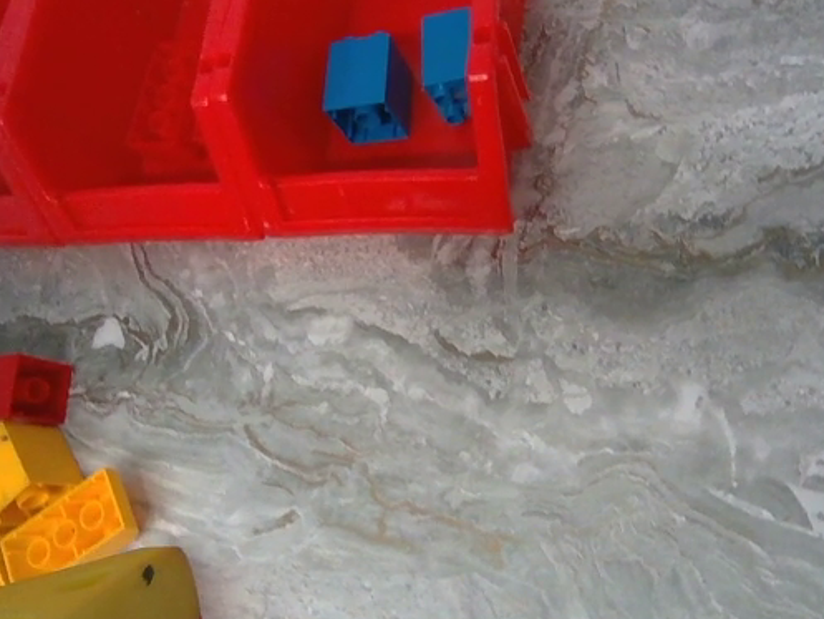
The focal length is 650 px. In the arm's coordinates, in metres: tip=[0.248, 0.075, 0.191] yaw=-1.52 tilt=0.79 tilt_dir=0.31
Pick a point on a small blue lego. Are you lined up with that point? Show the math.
Small blue lego: pixel (446, 30)
Going straight down, the gripper lands at: (625, 551)
Gap right in the image: about -0.059 m
Gap up in the image: about 0.228 m
Image right, in the arm's axes = (cos(yaw), sin(yaw)) = (cos(-1.52), sin(-1.52)) = (0.051, -0.999)
Image up, in the arm's axes = (-sin(yaw), cos(yaw)) = (0.999, 0.051)
Move = gap right * image right + gap up * image up = -0.059 * (0.051, -0.999) + 0.228 * (0.999, 0.051) = (0.225, 0.071) m
Target = tip + move = (0.248, 0.075) + (0.225, 0.071) = (0.473, 0.146) m
Distance to move = sqrt(0.225^2 + 0.071^2) = 0.236 m
Lined up (within 0.02 m)? 0.236 >= 0.02, so no
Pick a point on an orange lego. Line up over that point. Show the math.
Orange lego: pixel (90, 523)
Going straight down, the gripper lands at: (625, 551)
Gap right in the image: about -0.243 m
Gap up in the image: about 0.015 m
Image right, in the arm's axes = (cos(yaw), sin(yaw)) = (cos(-1.52), sin(-1.52)) = (0.051, -0.999)
Image up, in the arm's axes = (-sin(yaw), cos(yaw)) = (0.999, 0.051)
Move = gap right * image right + gap up * image up = -0.243 * (0.051, -0.999) + 0.015 * (0.999, 0.051) = (0.003, 0.244) m
Target = tip + move = (0.248, 0.075) + (0.003, 0.244) = (0.251, 0.319) m
Distance to move = sqrt(0.003^2 + 0.244^2) = 0.244 m
Already lined up (within 0.02 m)? 0.244 >= 0.02, so no
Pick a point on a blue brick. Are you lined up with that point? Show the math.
Blue brick: pixel (368, 75)
Going straight down, the gripper lands at: (625, 551)
Gap right in the image: about -0.098 m
Gap up in the image: about 0.213 m
Image right, in the arm's axes = (cos(yaw), sin(yaw)) = (cos(-1.52), sin(-1.52)) = (0.051, -0.999)
Image up, in the arm's axes = (-sin(yaw), cos(yaw)) = (0.999, 0.051)
Move = gap right * image right + gap up * image up = -0.098 * (0.051, -0.999) + 0.213 * (0.999, 0.051) = (0.208, 0.109) m
Target = tip + move = (0.248, 0.075) + (0.208, 0.109) = (0.456, 0.184) m
Distance to move = sqrt(0.208^2 + 0.109^2) = 0.235 m
Lined up (within 0.02 m)? 0.235 >= 0.02, so no
